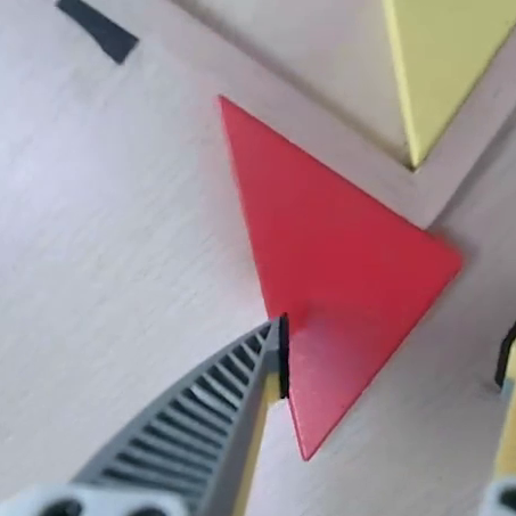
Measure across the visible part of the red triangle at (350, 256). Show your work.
Real size ≈ 4.7 cm
Opposite edges: (259, 279), (443, 234)
Apparent size = √((443 - 259)² + (279 - 234)²) = 189 px
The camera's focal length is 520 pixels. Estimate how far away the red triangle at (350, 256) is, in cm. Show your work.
Distance = focal length × real size / apparent size = 520 × 4.7 / 189 = 12.9 cm
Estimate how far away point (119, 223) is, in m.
0.132
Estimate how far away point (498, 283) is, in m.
0.130
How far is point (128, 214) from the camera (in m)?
0.131
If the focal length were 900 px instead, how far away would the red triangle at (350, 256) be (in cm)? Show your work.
Distance = focal length × real size / apparent size = 900 × 4.7 / 189 = 22.4 cm
